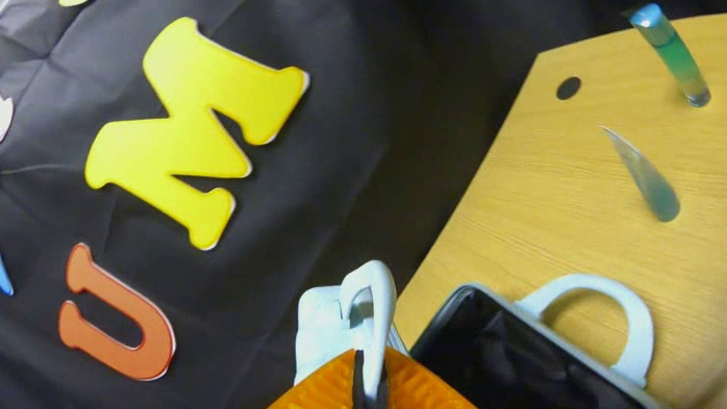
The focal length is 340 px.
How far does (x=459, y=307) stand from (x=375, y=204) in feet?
0.82

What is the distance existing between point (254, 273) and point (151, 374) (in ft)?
1.24

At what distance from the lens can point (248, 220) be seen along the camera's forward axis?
49.3 centimetres

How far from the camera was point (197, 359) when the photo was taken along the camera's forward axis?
518 millimetres

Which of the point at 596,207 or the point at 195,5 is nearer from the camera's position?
the point at 596,207

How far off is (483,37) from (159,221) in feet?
2.25

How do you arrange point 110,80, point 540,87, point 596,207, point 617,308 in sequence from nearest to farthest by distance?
point 617,308 → point 596,207 → point 110,80 → point 540,87

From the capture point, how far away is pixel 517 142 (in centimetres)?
51.9

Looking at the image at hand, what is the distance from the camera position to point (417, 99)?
0.52m

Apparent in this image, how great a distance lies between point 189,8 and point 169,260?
0.49 m

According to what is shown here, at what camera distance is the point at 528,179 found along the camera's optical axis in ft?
1.49

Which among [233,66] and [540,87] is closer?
[233,66]

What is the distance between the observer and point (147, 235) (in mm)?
473

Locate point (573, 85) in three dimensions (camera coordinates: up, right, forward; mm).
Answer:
(228, 350, 445)

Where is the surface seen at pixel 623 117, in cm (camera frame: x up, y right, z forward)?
(13.4, 34.5, 33.0)

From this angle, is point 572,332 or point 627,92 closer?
point 572,332

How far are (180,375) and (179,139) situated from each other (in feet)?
1.68

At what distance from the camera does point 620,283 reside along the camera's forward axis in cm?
25.0

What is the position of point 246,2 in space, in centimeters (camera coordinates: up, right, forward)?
(38.4, -19.8, 43.7)

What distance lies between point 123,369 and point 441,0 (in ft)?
3.48

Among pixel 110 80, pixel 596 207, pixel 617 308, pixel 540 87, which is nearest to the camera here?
pixel 617 308

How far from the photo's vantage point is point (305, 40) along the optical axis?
462mm

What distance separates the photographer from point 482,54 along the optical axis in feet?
1.76
